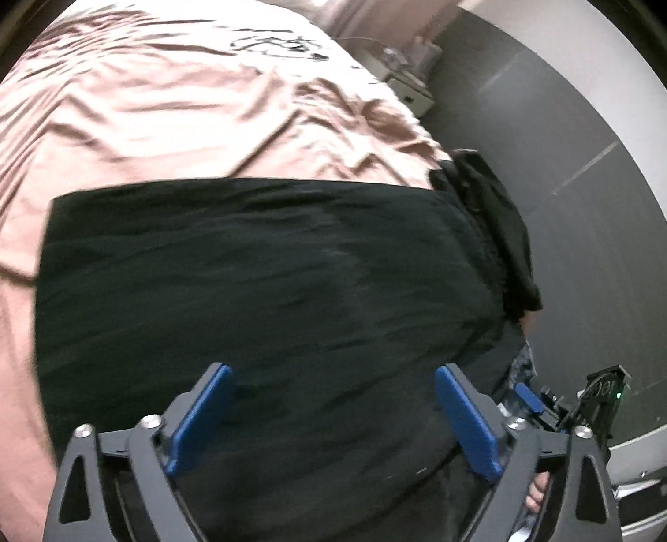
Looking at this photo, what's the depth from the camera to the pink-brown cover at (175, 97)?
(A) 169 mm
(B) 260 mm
B
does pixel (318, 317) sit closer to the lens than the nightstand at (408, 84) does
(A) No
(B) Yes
B
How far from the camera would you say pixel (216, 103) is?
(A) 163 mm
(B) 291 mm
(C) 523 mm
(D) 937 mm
B
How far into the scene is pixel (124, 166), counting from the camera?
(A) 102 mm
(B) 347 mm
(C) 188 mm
C
